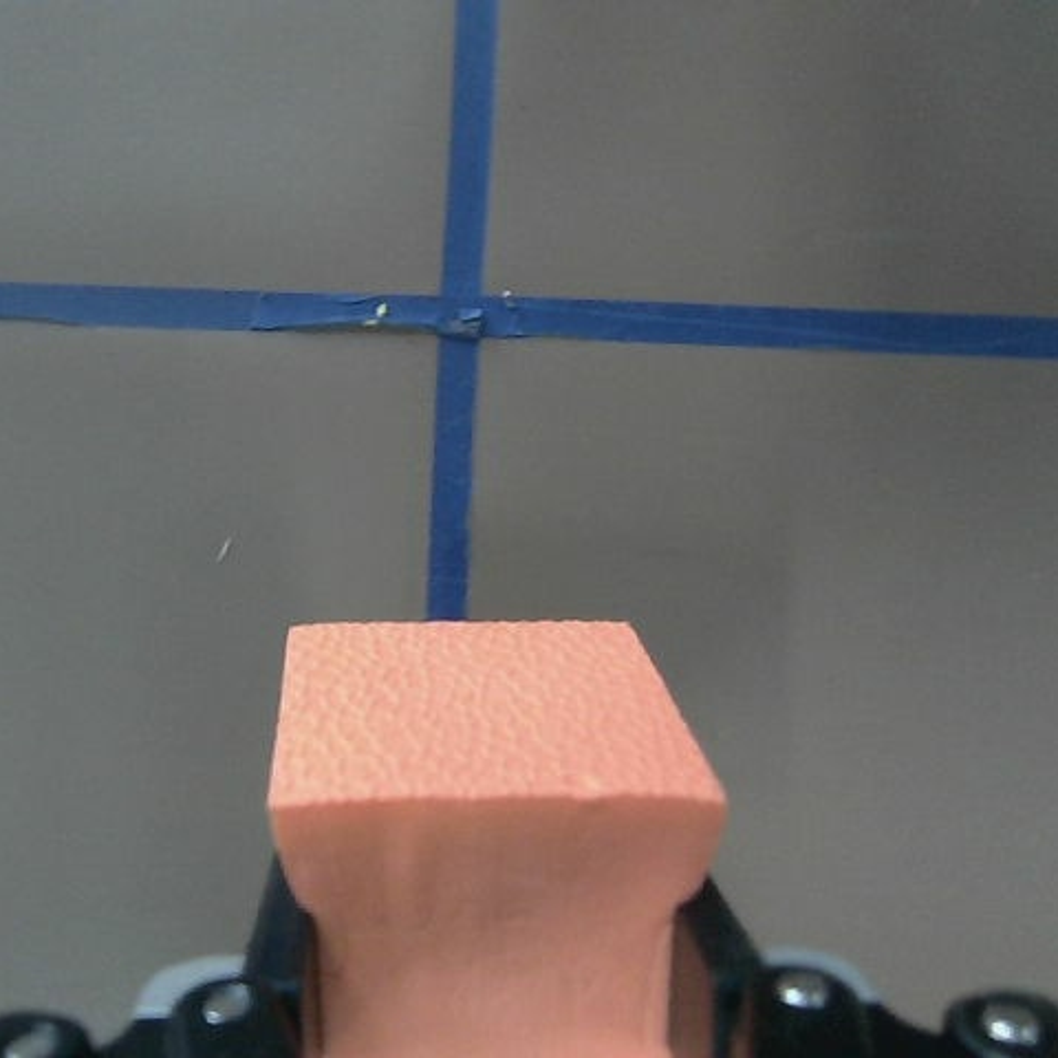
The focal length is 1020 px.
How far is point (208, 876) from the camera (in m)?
0.254
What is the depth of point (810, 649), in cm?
25.0
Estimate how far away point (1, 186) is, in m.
0.250
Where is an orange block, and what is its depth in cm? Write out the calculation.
Position in the image: (497, 799)
Edges: (276, 839), (717, 839)
Apparent size = 717 − 276 = 441 px
Physical size ≈ 5.9 cm
Depth = focal length × physical size ÷ apparent size = 1020 × 5.9 ÷ 441 = 13.6 cm
